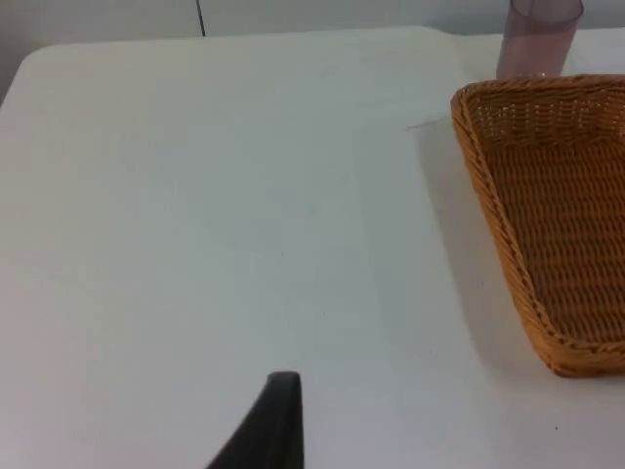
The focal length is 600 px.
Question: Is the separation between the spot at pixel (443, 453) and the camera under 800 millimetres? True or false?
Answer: True.

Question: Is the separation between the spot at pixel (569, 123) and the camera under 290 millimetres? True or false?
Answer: False.

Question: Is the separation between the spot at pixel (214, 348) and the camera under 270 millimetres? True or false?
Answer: False.

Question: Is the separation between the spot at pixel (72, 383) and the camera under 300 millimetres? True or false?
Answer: False.

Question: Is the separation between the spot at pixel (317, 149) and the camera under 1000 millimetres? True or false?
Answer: True.

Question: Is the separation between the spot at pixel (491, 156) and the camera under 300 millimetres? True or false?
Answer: False.

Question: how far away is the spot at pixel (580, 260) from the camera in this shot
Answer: ~504 millimetres.

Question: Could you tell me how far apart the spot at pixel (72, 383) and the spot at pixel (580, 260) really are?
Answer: ~415 millimetres.

